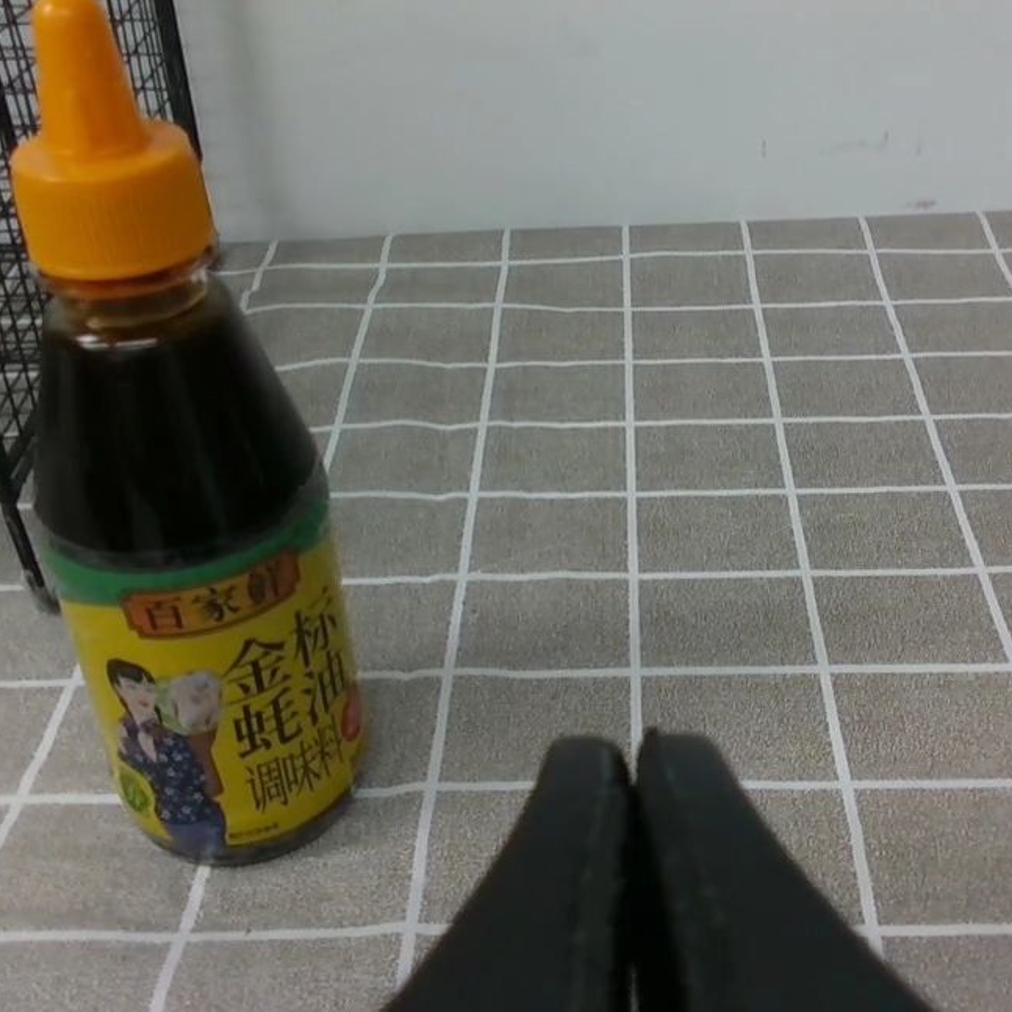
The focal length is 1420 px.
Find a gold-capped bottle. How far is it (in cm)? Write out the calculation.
Location: (183, 509)
Edge pixels: (36, 447), (286, 397)
Apparent span = sqrt((286 - 36)**2 + (447 - 397)**2) = 255 px
True span ~ 4.7 cm
Depth = focal length * true span / apparent span = 1420 * 4.7 / 255 = 26.2 cm
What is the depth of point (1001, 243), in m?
0.574
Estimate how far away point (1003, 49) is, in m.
0.558
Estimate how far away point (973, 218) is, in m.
0.595
